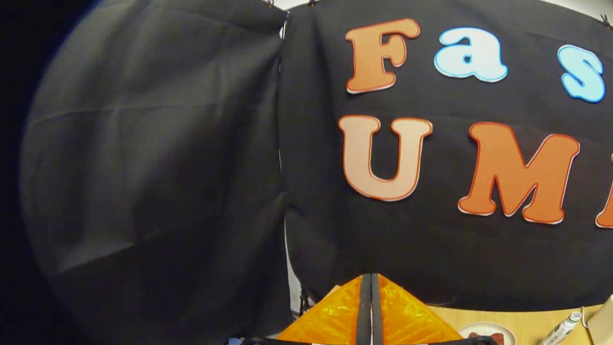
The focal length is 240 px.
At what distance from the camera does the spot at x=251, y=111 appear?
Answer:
Somewhere near 90.2 centimeters.
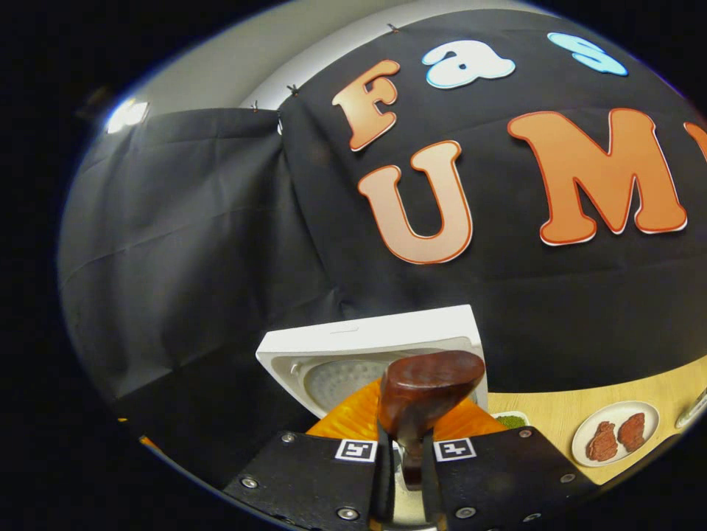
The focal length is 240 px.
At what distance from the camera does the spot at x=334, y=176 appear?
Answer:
Somewhere near 76.8 centimeters.
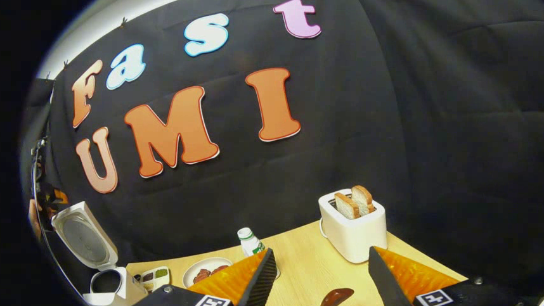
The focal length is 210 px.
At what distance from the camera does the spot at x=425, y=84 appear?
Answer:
Somewhere near 63.8 centimeters.
